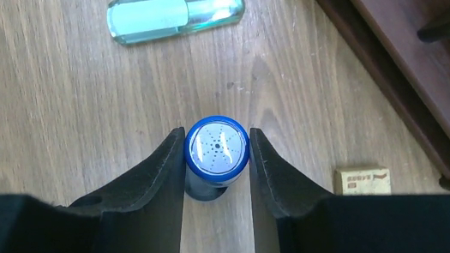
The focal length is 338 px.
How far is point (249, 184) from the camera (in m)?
0.219
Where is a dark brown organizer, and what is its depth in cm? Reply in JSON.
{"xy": [418, 14], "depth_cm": 18.7}
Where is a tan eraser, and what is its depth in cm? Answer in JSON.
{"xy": [361, 182], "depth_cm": 21.4}
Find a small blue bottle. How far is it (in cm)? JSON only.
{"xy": [218, 147], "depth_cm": 13.2}
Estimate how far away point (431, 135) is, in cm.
21.9
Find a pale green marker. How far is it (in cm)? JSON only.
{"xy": [174, 16], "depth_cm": 20.6}
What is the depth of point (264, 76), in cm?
22.3
